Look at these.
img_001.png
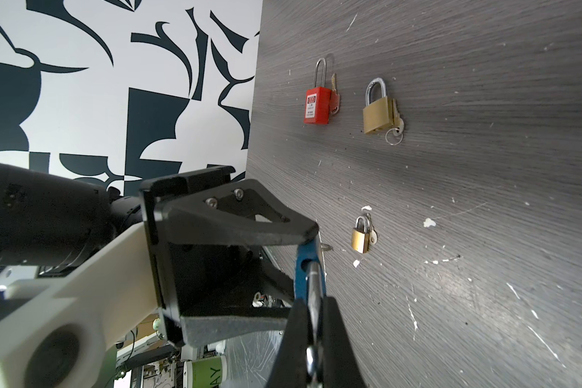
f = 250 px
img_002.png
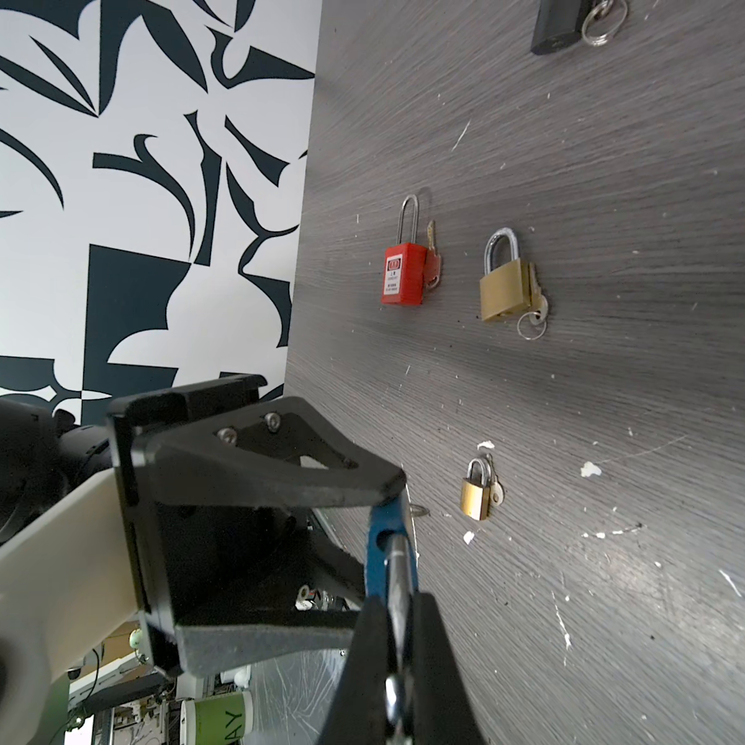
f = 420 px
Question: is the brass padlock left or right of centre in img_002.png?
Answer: right

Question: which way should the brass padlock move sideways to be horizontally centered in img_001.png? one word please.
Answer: left

